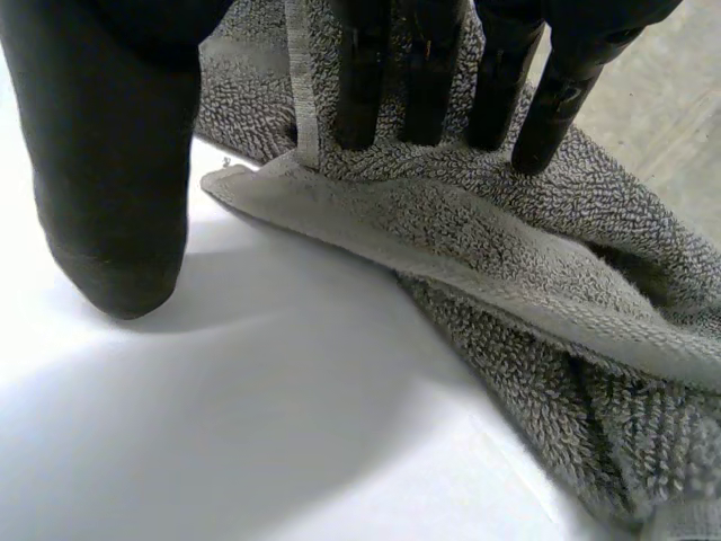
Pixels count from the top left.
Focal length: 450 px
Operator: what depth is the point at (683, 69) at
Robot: 20.2 inches.
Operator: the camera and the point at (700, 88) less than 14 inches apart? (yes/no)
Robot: No.
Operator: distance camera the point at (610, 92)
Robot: 22.5 inches.
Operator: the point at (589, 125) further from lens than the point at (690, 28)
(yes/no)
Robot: Yes.
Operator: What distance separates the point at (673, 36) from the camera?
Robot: 20.4 inches.
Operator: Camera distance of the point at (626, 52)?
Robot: 21.7 inches.
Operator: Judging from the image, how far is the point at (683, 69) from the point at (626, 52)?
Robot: 2.7 inches.
